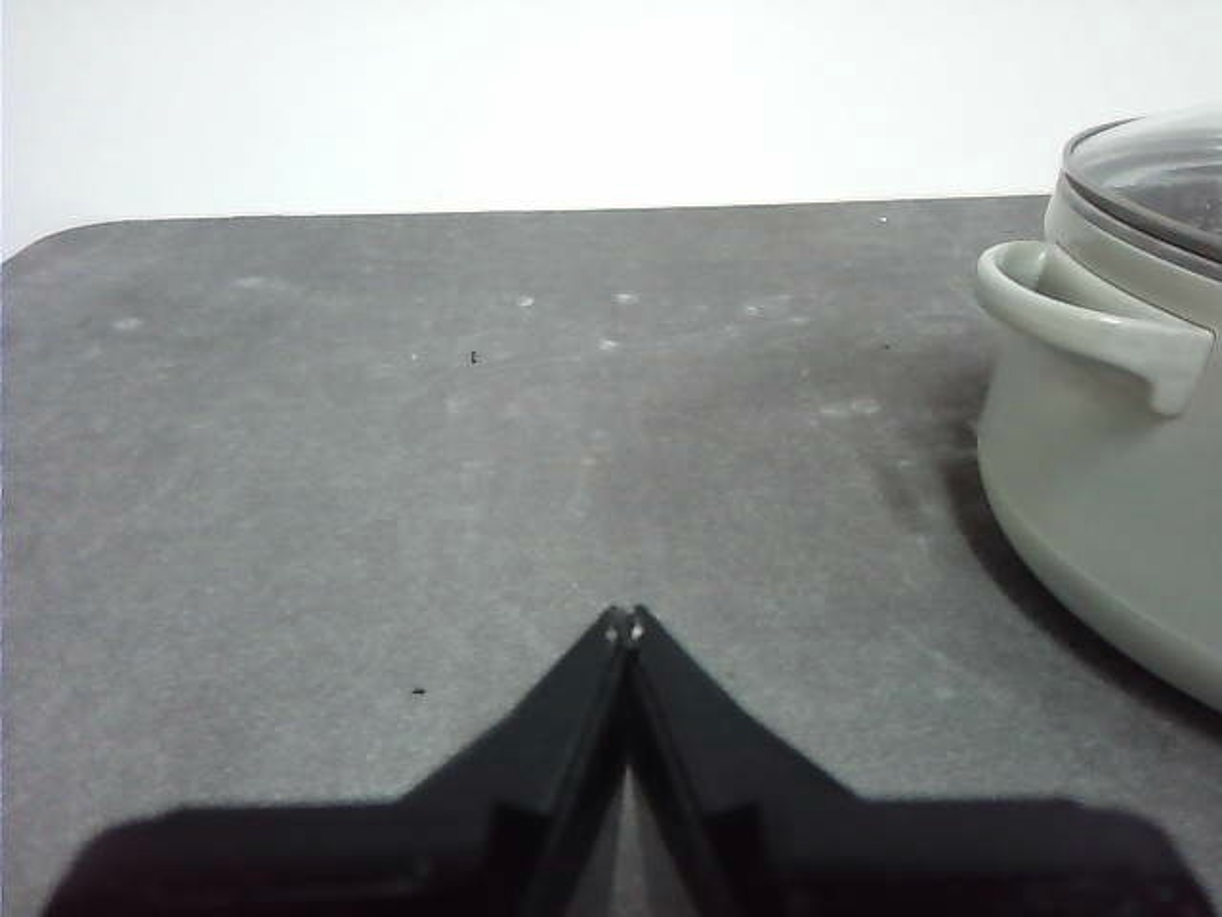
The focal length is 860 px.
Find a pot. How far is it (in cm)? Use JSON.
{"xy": [1100, 421], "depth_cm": 25.2}
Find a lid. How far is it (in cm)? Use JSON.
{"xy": [1110, 157], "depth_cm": 30.9}
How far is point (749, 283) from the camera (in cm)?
57.4
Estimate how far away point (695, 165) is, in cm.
71.1
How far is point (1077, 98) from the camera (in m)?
0.71
